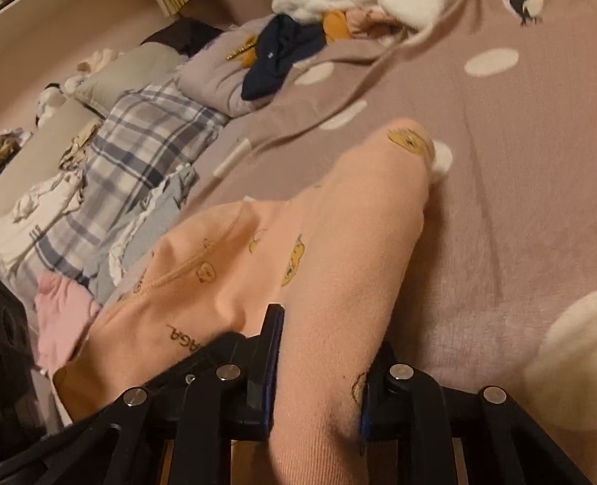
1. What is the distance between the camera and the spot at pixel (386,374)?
about 8.1 cm
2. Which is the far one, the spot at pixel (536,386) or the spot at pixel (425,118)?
the spot at pixel (425,118)
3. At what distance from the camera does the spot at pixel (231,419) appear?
about 6.9 cm
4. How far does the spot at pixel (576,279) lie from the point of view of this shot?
about 8.8 cm
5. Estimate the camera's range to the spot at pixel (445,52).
about 31.2 cm
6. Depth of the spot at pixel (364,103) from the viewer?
about 35.2 cm
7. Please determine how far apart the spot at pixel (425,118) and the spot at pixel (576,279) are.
about 20.4 cm
